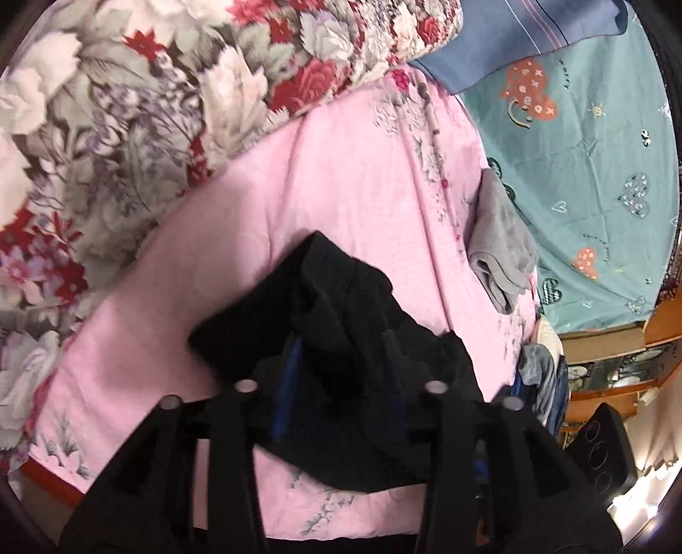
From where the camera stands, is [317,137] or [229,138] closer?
[229,138]

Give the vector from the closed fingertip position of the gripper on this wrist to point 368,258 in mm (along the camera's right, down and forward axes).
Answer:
(29, -48, 139)

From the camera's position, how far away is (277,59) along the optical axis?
112mm

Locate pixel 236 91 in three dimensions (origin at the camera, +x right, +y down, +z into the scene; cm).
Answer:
(-5.3, -9.2, 10.2)

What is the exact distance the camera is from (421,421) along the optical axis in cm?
6.3

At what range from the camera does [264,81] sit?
11.7cm

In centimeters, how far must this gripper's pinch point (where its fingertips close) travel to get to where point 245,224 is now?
11.5

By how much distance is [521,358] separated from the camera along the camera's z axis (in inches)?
26.22

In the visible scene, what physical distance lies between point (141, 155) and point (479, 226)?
0.47 meters

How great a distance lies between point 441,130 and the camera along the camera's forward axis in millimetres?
421

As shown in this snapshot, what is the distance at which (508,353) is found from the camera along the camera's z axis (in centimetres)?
58.6

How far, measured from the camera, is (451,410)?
0.06 m

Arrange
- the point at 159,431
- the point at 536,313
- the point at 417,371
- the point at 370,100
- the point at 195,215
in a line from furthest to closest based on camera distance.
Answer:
the point at 536,313
the point at 370,100
the point at 195,215
the point at 417,371
the point at 159,431

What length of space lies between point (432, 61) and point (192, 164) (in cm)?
51.8

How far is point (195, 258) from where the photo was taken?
6.19 inches

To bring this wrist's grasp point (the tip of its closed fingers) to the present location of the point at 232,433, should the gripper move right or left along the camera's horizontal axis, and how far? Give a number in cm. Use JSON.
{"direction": "left", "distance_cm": 2.8}

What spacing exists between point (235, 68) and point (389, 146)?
263mm

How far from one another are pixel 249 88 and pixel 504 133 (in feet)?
2.14

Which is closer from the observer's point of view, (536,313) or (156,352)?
(156,352)

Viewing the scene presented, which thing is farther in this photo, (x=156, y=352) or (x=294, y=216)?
(x=294, y=216)

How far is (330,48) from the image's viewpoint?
0.14m

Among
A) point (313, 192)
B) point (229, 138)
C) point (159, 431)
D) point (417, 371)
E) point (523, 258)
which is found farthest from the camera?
point (523, 258)

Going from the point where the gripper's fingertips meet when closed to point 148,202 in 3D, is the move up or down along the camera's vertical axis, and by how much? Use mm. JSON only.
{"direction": "up", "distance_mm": 70}

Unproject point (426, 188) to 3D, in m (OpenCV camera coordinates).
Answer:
(0.128, -0.125, 0.362)

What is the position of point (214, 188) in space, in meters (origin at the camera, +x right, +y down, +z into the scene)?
(-0.092, -0.061, 0.170)

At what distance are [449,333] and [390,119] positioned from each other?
320 mm

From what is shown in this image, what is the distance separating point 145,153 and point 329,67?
0.15 metres
